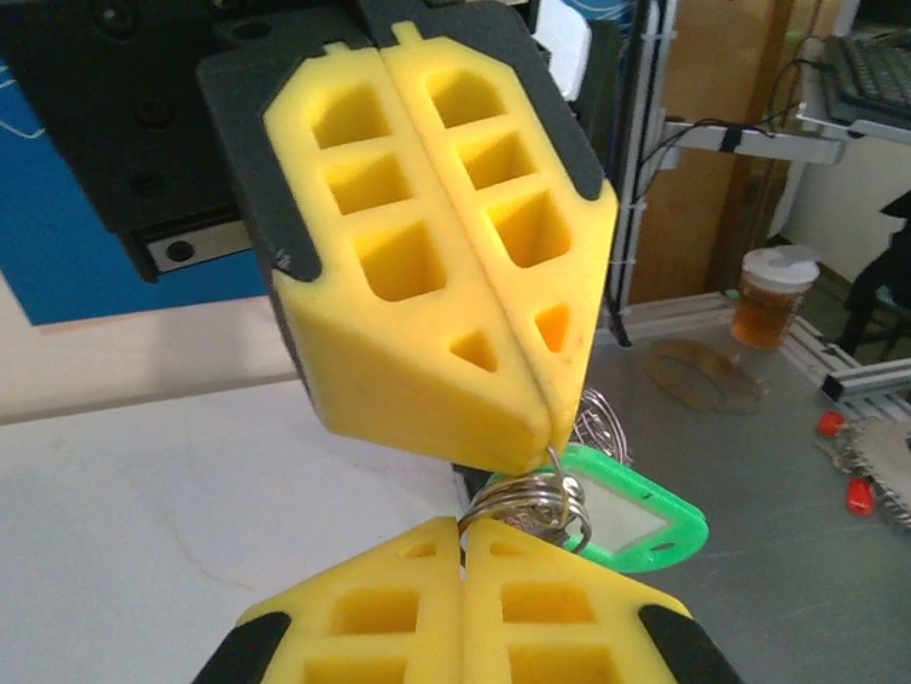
### Work out how long the cup @ column 779, row 274 is.
Around 0.15m.

### Tell me how far into the scene the red tag @ column 859, row 502 sits, measured from the camera.
Around 0.59m.

